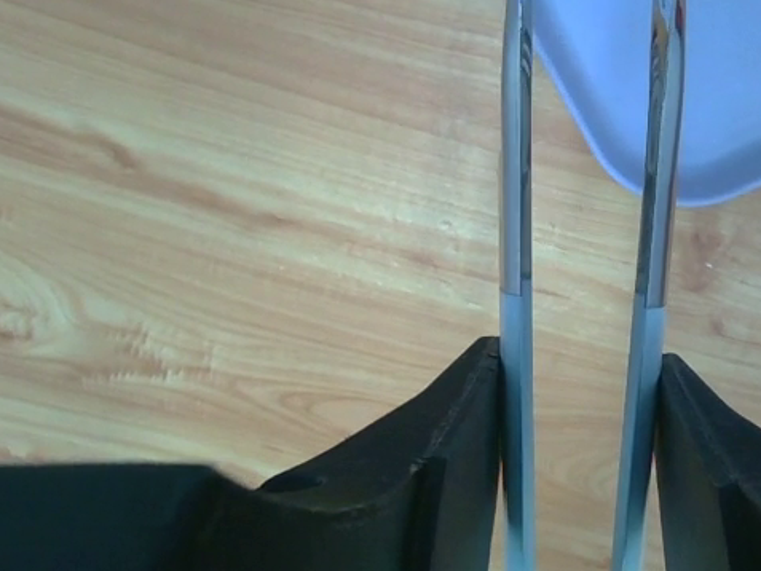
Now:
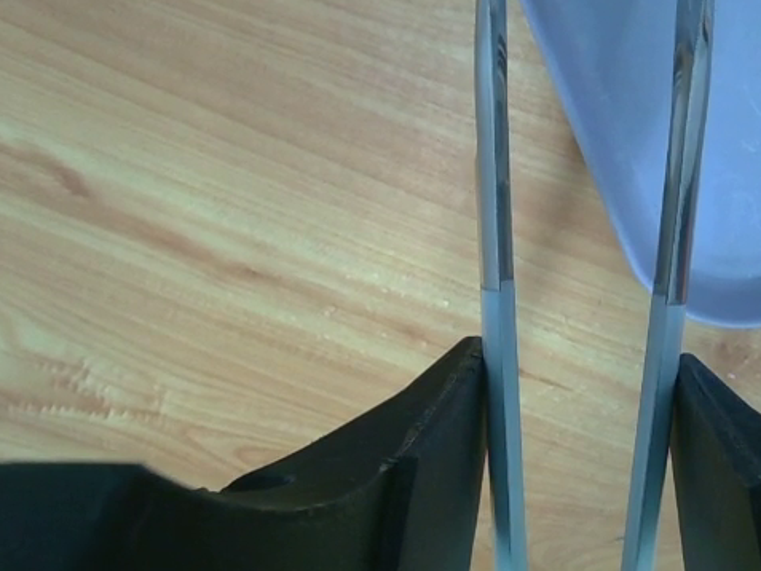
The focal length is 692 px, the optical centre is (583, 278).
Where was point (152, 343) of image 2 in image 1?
[198, 300]
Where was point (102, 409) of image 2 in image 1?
[161, 370]
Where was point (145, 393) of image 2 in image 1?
[196, 350]
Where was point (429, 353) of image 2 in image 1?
[438, 280]
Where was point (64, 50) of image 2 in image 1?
[107, 37]
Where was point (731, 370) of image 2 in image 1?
[708, 260]
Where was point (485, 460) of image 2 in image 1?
on the gripper
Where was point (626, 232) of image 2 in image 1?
[588, 127]
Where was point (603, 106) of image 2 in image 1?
[555, 20]
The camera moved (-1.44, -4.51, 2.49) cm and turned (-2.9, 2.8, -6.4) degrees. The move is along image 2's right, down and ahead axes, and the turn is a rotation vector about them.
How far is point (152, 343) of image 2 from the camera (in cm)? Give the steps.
Same point in image 1: (198, 300)
Lens distortion: small
Without the rotation = (198, 300) rotated by (2.9, -2.8, 6.4) degrees = (154, 219)
Parallax in y = 219 - 343 = -124 px
Pixels from centre = 219 - 278 = -59 px
Depth = (focal length * move down - pixels from centre * move ahead) / parallax = (692 * (-4.51) - (-59) * 2.49) / (-124) = (-3120.92 - (-146.91)) / (-124) = -2974.01 / (-124) = 24.0 cm
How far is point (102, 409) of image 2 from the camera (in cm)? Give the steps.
Same point in image 1: (161, 370)
Lens distortion: small
Without the rotation = (161, 370) rotated by (2.9, -2.8, 6.4) degrees = (109, 286)
Parallax in y = 286 - 409 = -123 px
Pixels from centre = 286 - 278 = 8 px
Depth = (focal length * move down - pixels from centre * move ahead) / parallax = (692 * (-4.51) - 8 * 2.49) / (-123) = (-3120.92 - 19.92) / (-123) = -3140.84 / (-123) = 25.5 cm
